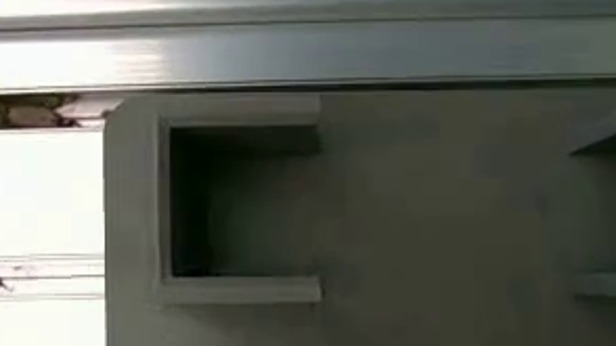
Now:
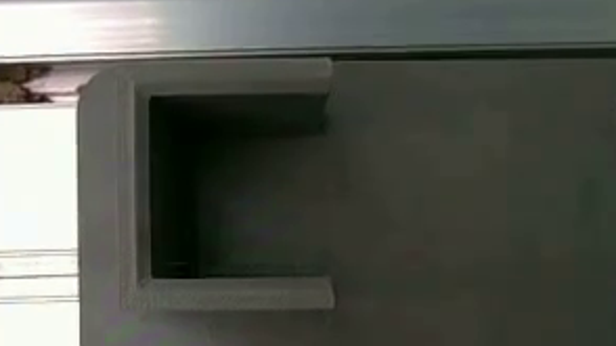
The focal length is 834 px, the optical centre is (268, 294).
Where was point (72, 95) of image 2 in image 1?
[98, 119]
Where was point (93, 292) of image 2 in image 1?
[118, 291]
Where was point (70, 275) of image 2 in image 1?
[96, 276]
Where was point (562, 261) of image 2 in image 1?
[520, 263]
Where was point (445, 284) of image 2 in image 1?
[420, 283]
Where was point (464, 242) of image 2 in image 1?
[436, 247]
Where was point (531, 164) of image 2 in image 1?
[493, 180]
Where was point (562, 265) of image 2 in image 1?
[520, 266]
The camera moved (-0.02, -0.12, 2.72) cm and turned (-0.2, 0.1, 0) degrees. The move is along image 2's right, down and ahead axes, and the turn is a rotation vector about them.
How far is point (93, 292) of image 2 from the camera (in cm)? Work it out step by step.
In image 1: (118, 291)
Lens distortion: small
With the camera's turn undone = (118, 291) rotated by (0.2, -0.1, 0) degrees = (116, 288)
Shift in x = 116 - 93 = 23 px
Pixels from centre = 116 - 268 = -152 px
Depth = (focal length × move right - pixels from centre × move ahead) / shift = (834 × (-0.02) - (-152) × 2.72) / 23 = (-16.68 - (-413.44)) / 23 = 396.76 / 23 = 17.3 cm
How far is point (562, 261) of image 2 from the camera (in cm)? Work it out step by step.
In image 1: (520, 263)
Lens distortion: small
With the camera's turn undone = (520, 263) rotated by (0.2, -0.1, 0) degrees = (518, 260)
Shift in x = 518 - 562 = -44 px
Pixels from centre = 518 - 268 = 250 px
Depth = (focal length × move right - pixels from centre × move ahead) / shift = (834 × (-0.02) - 250 × 2.72) / (-44) = (-16.68 - 680) / (-44) = -696.68 / (-44) = 15.8 cm
